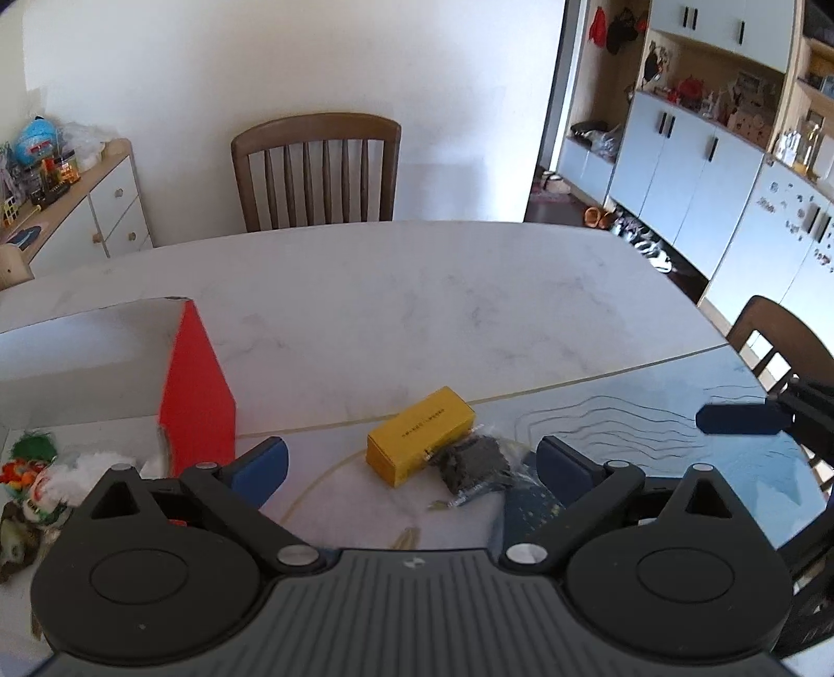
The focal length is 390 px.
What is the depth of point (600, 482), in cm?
9.4
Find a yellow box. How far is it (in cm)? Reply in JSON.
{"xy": [406, 440], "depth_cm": 24.6}
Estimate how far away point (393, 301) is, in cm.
39.4
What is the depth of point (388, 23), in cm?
78.8
